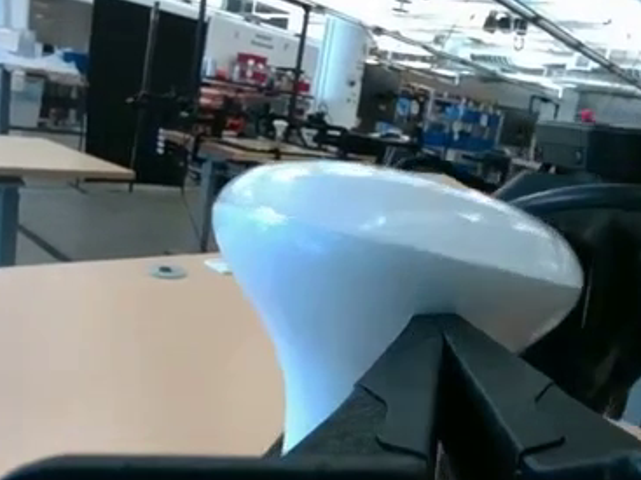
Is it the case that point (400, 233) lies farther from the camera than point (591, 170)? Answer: Nope.
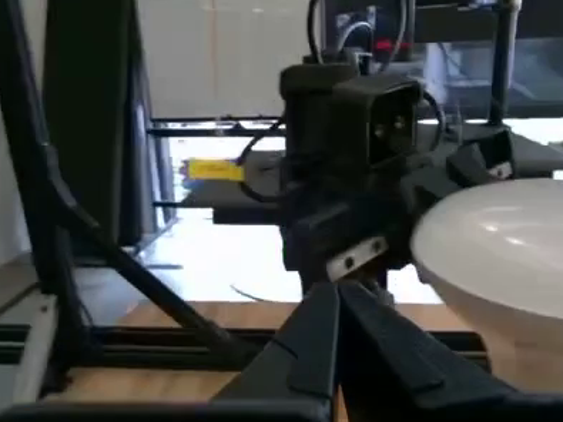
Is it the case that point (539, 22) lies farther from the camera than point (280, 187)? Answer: Yep.
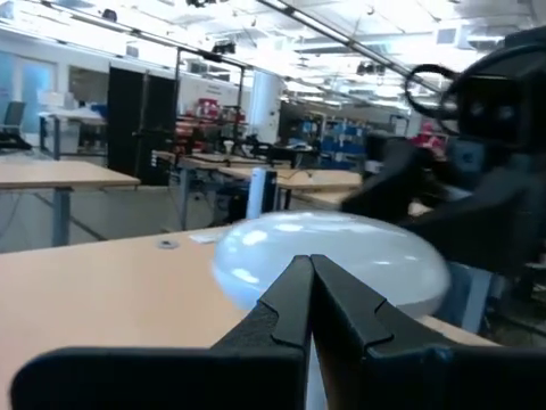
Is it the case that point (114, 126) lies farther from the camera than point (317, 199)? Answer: Yep.
